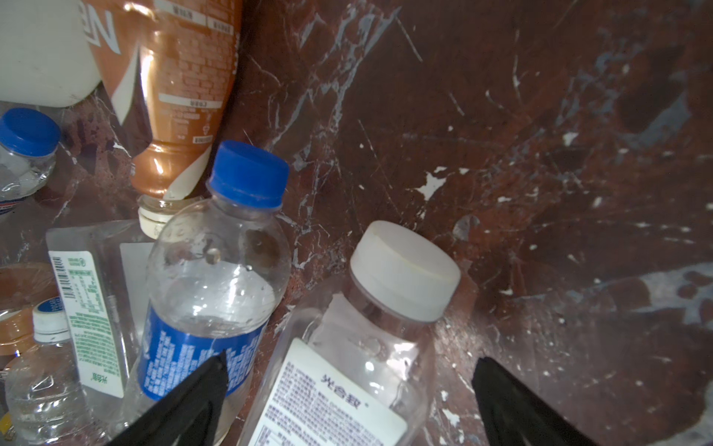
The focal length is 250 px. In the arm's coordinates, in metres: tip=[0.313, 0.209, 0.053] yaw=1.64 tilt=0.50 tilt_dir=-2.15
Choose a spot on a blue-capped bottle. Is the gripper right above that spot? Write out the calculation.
Blue-capped bottle: at (215, 278)
Going straight down, the gripper lands at: (347, 363)
Offset right in the picture ≈ -0.055 m
Offset up in the picture ≈ 0.028 m
Picture right, in the arm's axes = (cos(yaw), sin(yaw)) = (cos(1.64), sin(1.64)) = (-0.069, 0.998)
Picture up, in the arm's axes = (-sin(yaw), cos(yaw)) = (-0.998, -0.069)
Move = offset right · picture right + offset up · picture up = -0.055 · (-0.069, 0.998) + 0.028 · (-0.998, -0.069) = (-0.024, -0.057) m
New position = tip + move = (0.313, 0.209) + (-0.024, -0.057) = (0.289, 0.152) m
Distance to move = √((-0.024)² + (-0.057)²) = 0.062 m
Lined up (within 0.02 m)? 0.062 ≥ 0.02, so no
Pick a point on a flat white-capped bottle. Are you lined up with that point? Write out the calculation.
Flat white-capped bottle: at (385, 309)
Going straight down, the gripper lands at: (347, 363)
Offset right in the picture ≈ 0.015 m
Offset up in the picture ≈ 0.025 m
Picture right, in the arm's axes = (cos(yaw), sin(yaw)) = (cos(1.64), sin(1.64)) = (-0.069, 0.998)
Picture up, in the arm's axes = (-sin(yaw), cos(yaw)) = (-0.998, -0.069)
Move = offset right · picture right + offset up · picture up = 0.015 · (-0.069, 0.998) + 0.025 · (-0.998, -0.069) = (-0.026, 0.013) m
New position = tip + move = (0.313, 0.209) + (-0.026, 0.013) = (0.287, 0.222) m
Distance to move = √((-0.026)² + 0.013²) = 0.029 m
Lined up (within 0.02 m)? 0.029 ≥ 0.02, so no
